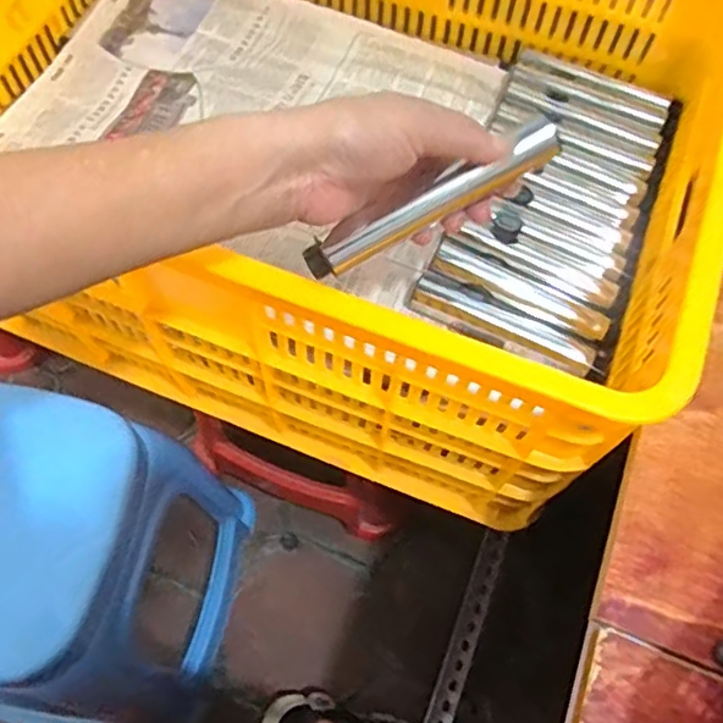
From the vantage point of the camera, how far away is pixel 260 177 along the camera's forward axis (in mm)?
324

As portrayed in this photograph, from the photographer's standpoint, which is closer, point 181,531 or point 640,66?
point 640,66

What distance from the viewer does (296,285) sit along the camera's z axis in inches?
15.52

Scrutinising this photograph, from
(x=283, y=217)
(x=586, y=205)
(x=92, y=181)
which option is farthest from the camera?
(x=586, y=205)

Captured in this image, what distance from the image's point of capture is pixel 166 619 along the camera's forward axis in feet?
3.226

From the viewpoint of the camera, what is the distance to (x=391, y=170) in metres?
0.341

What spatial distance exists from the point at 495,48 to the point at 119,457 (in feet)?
1.739

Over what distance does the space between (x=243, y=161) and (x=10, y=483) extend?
1.514ft

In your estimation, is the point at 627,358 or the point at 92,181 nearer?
the point at 92,181

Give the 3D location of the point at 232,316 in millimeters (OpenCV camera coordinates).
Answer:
(-91, -31, 485)

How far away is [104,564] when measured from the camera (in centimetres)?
61.1

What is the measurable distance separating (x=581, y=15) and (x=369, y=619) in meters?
0.848

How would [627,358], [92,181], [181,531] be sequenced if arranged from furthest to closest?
[181,531] → [627,358] → [92,181]

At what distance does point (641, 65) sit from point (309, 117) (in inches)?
17.10

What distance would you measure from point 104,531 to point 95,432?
0.096 meters

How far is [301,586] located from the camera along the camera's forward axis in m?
0.987

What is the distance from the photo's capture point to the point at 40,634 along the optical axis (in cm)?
57.9

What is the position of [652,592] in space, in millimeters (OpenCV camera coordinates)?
(164, 130, 387)

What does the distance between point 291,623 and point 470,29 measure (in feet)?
2.575

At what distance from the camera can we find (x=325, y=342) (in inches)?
17.79

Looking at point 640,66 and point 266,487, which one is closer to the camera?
point 640,66

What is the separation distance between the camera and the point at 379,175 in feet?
1.116

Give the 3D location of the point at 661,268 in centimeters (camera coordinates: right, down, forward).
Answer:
(21.7, -6.8, 49.7)
